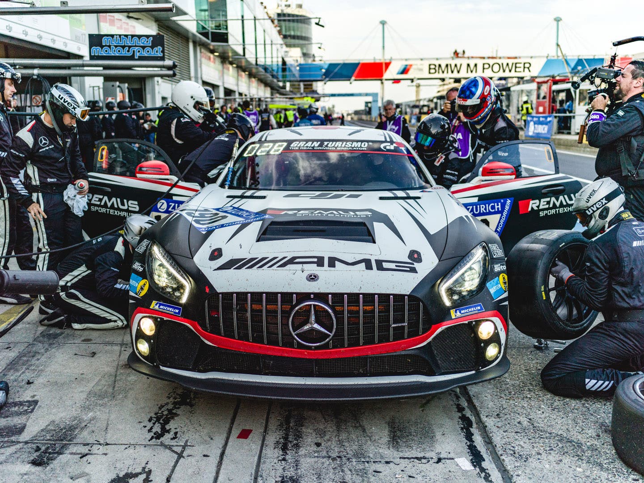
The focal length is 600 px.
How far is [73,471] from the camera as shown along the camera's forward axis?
2664mm

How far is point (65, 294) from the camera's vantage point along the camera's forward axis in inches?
182

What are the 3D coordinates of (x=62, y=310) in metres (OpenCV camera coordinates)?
(-2.02, 0.54, 4.71)

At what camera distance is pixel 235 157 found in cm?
472

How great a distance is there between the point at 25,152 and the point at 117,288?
1.56 metres

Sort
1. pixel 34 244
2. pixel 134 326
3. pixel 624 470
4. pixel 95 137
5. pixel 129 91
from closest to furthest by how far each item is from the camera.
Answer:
pixel 624 470 < pixel 134 326 < pixel 34 244 < pixel 95 137 < pixel 129 91

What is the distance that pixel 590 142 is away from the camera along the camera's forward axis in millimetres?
4476

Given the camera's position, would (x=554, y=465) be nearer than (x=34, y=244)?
Yes

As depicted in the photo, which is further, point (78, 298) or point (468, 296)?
point (78, 298)

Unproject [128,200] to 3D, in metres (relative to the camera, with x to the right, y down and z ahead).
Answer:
(-1.74, -0.37, 5.43)

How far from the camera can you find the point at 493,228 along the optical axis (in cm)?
517

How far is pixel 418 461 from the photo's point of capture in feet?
9.05

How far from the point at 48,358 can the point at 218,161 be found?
2476 mm

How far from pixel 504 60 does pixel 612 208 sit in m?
51.4

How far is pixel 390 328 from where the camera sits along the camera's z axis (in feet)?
9.37

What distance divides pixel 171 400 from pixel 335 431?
98cm

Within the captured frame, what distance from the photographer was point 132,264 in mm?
3409

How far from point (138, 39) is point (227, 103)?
101ft

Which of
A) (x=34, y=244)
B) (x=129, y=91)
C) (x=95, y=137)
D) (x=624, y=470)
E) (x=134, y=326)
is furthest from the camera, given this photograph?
(x=129, y=91)

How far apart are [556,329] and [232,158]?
2.71 metres

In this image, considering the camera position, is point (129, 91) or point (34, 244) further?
point (129, 91)

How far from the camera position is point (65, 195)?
205 inches

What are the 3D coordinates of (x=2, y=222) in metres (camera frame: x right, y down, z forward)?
(-2.66, -0.16, 5.01)
